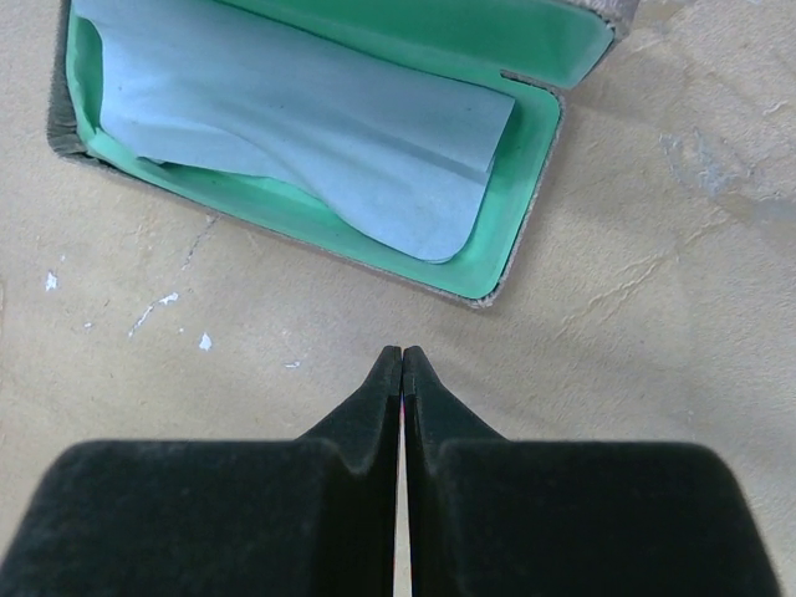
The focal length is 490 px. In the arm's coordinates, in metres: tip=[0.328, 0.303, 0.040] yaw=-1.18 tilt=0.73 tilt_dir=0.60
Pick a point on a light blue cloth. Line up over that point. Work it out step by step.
Light blue cloth: pixel (214, 86)
Going straight down, the gripper lands at: (416, 336)
Error right in the picture ~ -0.064 m
Error up in the picture ~ 0.085 m
Picture right, in the arm's axes = (cos(yaw), sin(yaw)) = (cos(-1.18), sin(-1.18)) = (0.381, -0.925)
Picture up, in the arm's axes = (-sin(yaw), cos(yaw)) = (0.925, 0.381)
Move = error right * picture right + error up * picture up = -0.064 * (0.381, -0.925) + 0.085 * (0.925, 0.381) = (0.054, 0.092) m
New position = tip + move = (0.328, 0.303) + (0.054, 0.092) = (0.382, 0.395) m
Distance to move = sqrt(0.054**2 + 0.092**2) = 0.107 m
Lined up before moving (within 0.02 m)? 0.107 >= 0.02, so no
